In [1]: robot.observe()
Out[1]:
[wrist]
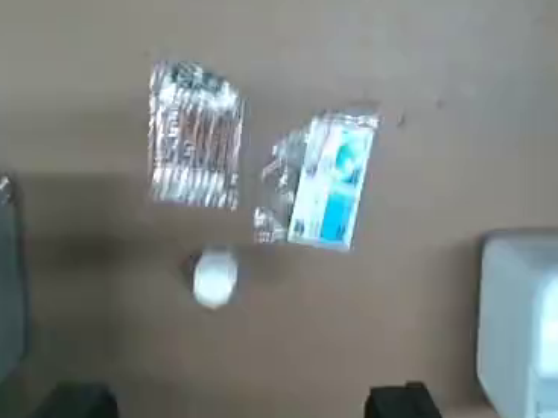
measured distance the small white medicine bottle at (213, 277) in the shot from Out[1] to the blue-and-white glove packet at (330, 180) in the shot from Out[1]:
0.128 m
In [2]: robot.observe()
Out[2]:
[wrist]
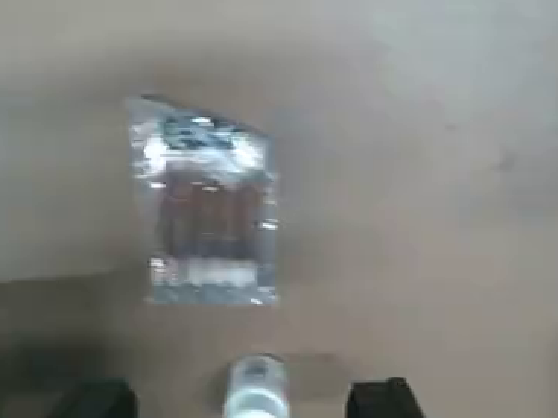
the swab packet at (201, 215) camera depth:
0.329 m
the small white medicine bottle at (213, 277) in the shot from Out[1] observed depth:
0.443 m
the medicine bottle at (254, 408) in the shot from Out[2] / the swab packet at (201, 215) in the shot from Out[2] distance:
0.107 m
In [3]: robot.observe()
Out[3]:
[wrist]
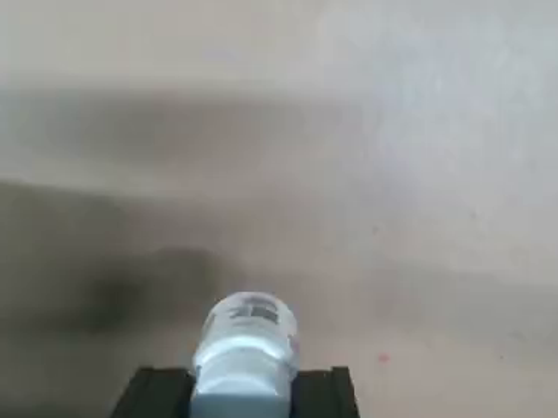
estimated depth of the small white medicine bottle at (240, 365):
0.133 m
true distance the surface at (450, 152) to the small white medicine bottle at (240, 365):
0.158 m
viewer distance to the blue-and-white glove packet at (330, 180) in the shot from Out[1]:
0.489 m
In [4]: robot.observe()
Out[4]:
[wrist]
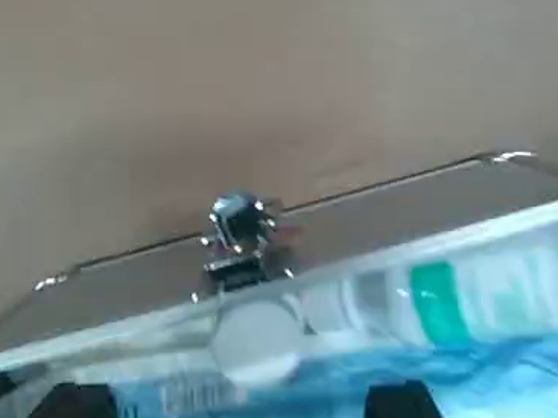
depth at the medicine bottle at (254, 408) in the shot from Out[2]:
0.298 m
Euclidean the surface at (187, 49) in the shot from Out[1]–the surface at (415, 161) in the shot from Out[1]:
0.206 m
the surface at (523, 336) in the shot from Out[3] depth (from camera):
0.268 m
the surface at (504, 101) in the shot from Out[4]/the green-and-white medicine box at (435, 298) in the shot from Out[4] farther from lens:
the surface at (504, 101) in the shot from Out[4]
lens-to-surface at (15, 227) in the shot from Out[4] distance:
0.308 m
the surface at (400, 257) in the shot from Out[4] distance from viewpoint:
0.173 m
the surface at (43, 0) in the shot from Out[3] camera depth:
0.247 m
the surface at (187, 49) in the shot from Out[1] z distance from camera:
0.466 m
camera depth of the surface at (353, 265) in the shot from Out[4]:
0.174 m
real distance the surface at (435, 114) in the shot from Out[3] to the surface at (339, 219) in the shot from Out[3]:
0.061 m
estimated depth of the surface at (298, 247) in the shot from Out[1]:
0.500 m
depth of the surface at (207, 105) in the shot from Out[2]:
0.314 m
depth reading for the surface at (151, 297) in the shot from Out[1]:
0.507 m
